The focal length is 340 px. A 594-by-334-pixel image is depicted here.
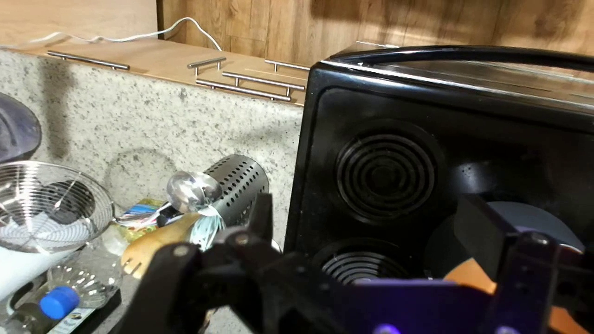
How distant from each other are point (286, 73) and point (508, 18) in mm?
804

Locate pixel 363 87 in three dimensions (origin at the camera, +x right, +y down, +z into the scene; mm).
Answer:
(92, -117, 494)

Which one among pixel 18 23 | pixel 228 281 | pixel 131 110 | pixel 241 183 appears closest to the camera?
pixel 228 281

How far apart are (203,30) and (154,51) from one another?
16.37 inches

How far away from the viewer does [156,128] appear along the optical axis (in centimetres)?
67.6

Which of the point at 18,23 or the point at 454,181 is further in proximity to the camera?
the point at 18,23

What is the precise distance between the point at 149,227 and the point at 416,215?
41.0 cm

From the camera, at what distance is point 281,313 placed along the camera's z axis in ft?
0.327

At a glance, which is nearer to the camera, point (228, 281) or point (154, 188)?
point (228, 281)

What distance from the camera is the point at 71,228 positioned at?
444 millimetres

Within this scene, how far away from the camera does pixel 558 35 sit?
1156 millimetres

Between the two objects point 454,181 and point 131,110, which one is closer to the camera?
point 454,181

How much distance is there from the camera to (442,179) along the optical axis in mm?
519

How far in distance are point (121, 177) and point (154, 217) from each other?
1.100 ft

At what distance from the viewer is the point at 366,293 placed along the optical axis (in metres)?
0.087

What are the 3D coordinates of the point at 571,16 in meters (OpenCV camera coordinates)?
(0.900, -0.504, 1.129)

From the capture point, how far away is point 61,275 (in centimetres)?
56.4

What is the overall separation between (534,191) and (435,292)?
0.509 meters

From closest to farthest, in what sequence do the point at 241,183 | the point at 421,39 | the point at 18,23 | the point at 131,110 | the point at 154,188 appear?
the point at 241,183, the point at 131,110, the point at 154,188, the point at 18,23, the point at 421,39

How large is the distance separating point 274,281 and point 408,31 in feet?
4.421

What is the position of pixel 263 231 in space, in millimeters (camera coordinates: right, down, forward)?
(-13, 24, 127)

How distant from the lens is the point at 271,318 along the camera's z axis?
0.323 ft

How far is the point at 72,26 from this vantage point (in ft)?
3.494
